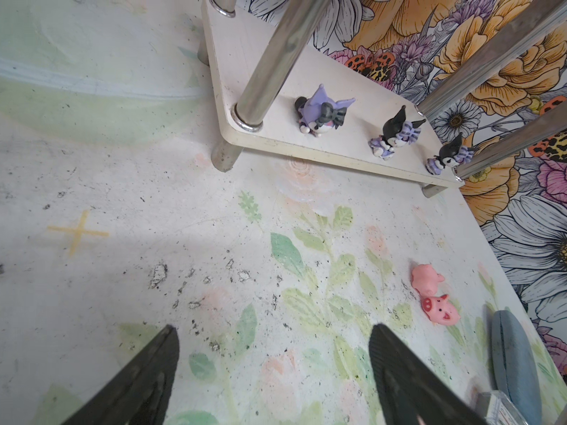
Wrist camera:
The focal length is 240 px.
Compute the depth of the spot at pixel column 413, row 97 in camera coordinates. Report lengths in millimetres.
777 millimetres.
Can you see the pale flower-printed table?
Yep.
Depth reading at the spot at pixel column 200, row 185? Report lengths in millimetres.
229 millimetres.
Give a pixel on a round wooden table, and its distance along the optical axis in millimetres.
I can't answer that: there isn't a round wooden table in the photo.
